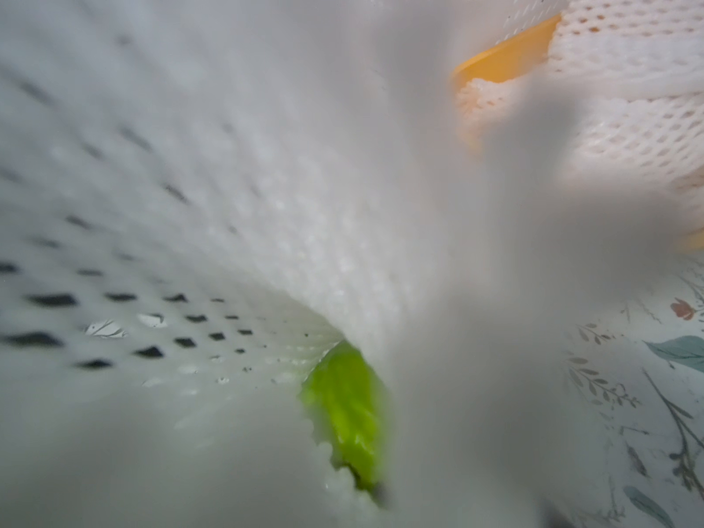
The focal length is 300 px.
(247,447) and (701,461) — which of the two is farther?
(701,461)

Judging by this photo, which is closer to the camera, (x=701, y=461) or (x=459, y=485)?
(x=459, y=485)

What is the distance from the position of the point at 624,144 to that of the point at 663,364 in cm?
11.3

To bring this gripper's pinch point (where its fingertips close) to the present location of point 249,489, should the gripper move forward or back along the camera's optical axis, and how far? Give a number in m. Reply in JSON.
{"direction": "back", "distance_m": 0.030}

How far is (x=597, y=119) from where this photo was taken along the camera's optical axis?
0.142 metres

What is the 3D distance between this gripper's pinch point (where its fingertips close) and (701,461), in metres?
0.165

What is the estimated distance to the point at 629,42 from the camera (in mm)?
138

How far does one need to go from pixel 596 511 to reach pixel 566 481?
1.4 centimetres

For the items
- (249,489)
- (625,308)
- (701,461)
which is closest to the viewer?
(249,489)

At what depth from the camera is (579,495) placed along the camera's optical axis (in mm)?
131

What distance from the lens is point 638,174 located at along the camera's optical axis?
0.138 m

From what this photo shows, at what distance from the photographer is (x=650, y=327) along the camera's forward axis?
15.8 cm

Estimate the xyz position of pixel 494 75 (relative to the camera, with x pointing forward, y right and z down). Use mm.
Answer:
(203, 103, -126)

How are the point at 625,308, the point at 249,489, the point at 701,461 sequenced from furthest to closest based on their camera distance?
the point at 625,308, the point at 701,461, the point at 249,489

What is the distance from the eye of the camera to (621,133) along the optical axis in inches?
5.52

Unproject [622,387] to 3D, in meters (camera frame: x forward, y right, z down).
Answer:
(0.147, 0.144, 0.061)

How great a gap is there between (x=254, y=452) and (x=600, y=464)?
0.528ft

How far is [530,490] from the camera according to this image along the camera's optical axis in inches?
5.33

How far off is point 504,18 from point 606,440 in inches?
9.33

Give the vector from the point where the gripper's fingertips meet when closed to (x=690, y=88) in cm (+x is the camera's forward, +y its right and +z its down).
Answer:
(3.3, 15.6, -12.8)

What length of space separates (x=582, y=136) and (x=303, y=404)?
0.179 metres

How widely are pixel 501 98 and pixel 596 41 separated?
1.97 inches

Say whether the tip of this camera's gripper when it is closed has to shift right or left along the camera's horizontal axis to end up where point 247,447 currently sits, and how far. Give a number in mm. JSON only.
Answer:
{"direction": "left", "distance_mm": 35}

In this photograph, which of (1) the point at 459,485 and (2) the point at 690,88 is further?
(2) the point at 690,88

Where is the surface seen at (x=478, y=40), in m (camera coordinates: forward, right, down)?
(0.192, 0.086, -0.142)

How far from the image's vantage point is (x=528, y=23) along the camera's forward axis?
0.197 meters

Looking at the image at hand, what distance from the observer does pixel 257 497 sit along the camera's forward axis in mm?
65
